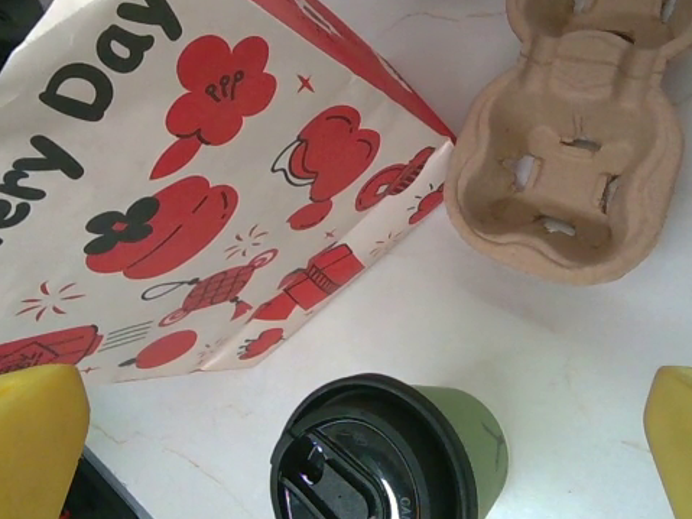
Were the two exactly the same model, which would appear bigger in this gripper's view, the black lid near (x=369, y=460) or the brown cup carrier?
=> the black lid
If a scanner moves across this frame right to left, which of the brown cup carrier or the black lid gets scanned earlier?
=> the brown cup carrier
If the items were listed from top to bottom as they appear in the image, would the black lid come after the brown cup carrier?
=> yes
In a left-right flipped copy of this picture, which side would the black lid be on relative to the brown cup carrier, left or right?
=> right
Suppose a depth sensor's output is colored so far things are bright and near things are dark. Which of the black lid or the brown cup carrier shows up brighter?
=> the brown cup carrier
